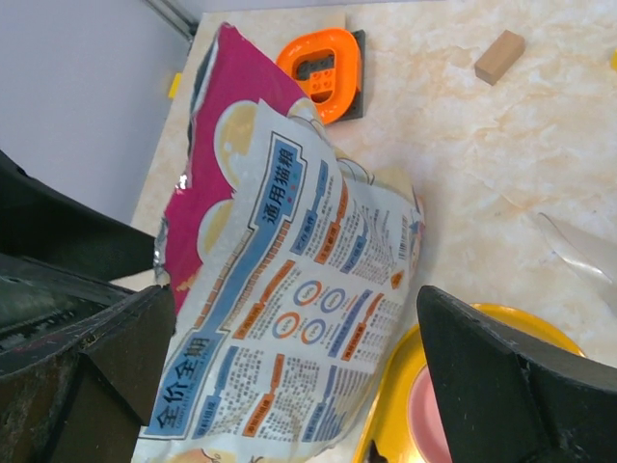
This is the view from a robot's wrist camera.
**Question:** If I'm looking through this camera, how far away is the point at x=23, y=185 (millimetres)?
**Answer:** Close to 191 mm.

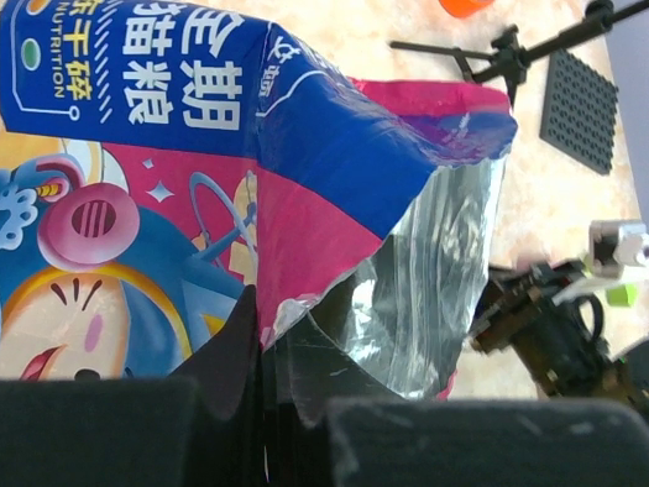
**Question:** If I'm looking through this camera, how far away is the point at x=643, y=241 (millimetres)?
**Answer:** Close to 418 mm.

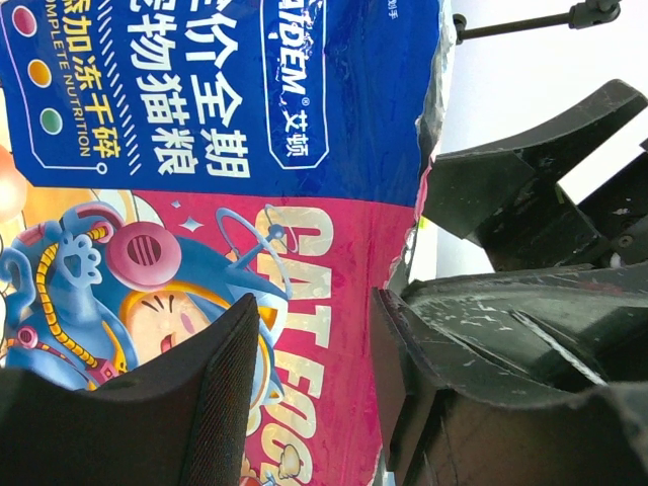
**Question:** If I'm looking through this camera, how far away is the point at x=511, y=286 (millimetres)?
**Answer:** Close to 142 mm.

